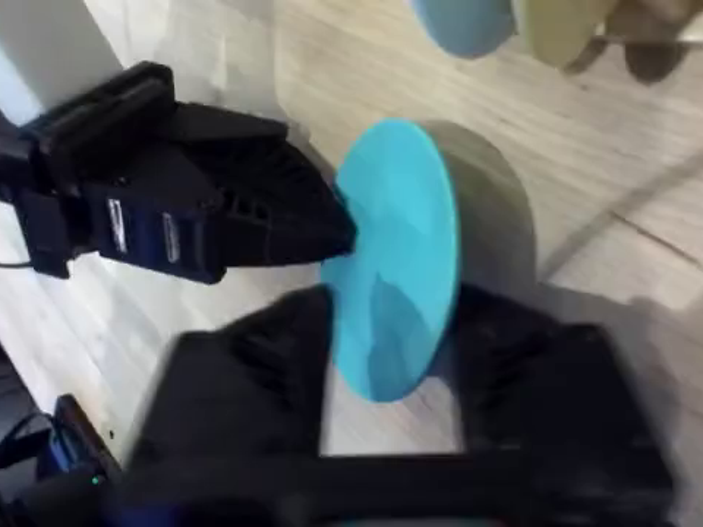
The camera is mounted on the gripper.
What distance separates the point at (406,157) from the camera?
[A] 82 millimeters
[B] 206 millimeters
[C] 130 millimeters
B
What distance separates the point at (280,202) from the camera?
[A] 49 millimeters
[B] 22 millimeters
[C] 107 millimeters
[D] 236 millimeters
D
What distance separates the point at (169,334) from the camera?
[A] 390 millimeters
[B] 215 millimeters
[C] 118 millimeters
A
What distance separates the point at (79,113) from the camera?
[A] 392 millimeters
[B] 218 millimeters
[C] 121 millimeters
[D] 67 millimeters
B
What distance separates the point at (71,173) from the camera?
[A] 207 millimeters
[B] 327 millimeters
A
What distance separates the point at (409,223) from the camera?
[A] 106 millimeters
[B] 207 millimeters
B
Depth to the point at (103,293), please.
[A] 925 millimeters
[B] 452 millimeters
B
